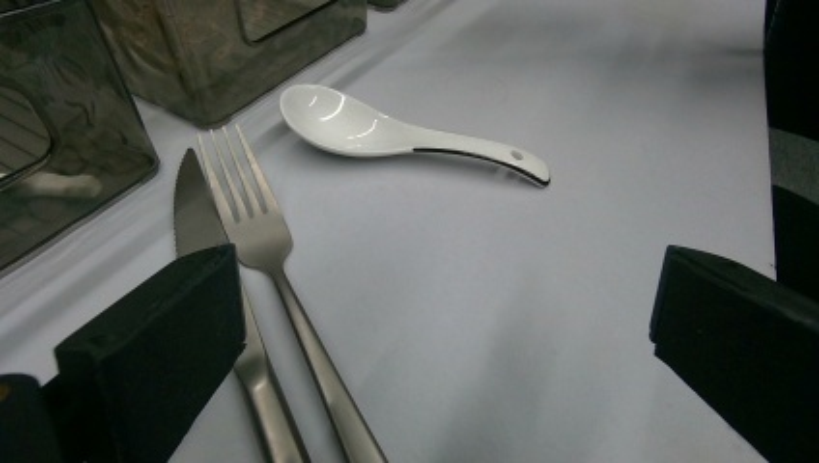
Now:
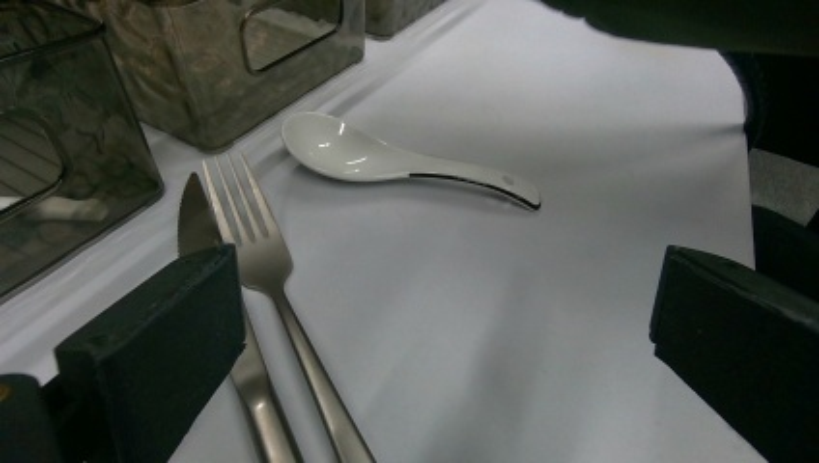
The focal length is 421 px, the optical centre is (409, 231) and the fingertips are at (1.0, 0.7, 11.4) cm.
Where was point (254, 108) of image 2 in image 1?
[252, 82]
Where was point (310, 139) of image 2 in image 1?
[310, 113]
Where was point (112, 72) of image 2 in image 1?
[101, 42]
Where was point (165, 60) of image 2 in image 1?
[156, 30]
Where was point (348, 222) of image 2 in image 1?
[350, 199]
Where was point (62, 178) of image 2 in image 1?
[50, 152]
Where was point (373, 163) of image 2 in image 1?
[376, 138]
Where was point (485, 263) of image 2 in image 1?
[492, 242]
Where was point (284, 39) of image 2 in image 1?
[284, 11]
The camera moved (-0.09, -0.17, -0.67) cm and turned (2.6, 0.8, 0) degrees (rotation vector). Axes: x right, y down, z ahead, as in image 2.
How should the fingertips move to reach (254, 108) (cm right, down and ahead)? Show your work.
In image 1: (252, 82)
Lens distortion: small
Corrected for the turn = (252, 82) rotated by (-2.6, -0.8, 0) degrees = (248, 102)
Parallax in x = 248 − 254 = -6 px, too small to triangulate
Estimated depth ≈ 23.2 cm
Right of the camera = (x − centre x) × depth / focal length = (254 − 409) × 23.2 / 421 = -8.5 cm
Down from the camera = (y − centre y) × depth / focal length = (108 − 231) × 23.2 / 421 = -6.8 cm
From the fingertips = (right, down, depth) − fingertips = (-8.5, -6.8, 23.2) − (1.0, 0.7, 11.4) = (-9.5, -7.5, 11.8) cm
Would closing now pinch that exact spot? no
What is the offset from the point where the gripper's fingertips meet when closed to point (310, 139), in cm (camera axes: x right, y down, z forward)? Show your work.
In image 1: (310, 113)
Lens distortion: small
Corrected for the turn = (310, 113) rotated by (-2.6, -0.8, 0) degrees = (305, 133)
Parallax in y = 133 − 139 = -6 px, too small to triangulate
Estimated depth ≈ 21.9 cm
Right of the camera = (x − centre x) × depth / focal length = (310 − 409) × 21.9 / 421 = -5.1 cm
Down from the camera = (y − centre y) × depth / focal length = (139 − 231) × 21.9 / 421 = -4.8 cm
From the fingertips = (right, down, depth) − fingertips = (-5.1, -4.8, 21.9) − (1.0, 0.7, 11.4) = (-6.1, -5.5, 10.5) cm
Would closing now pinch that exact spot? no
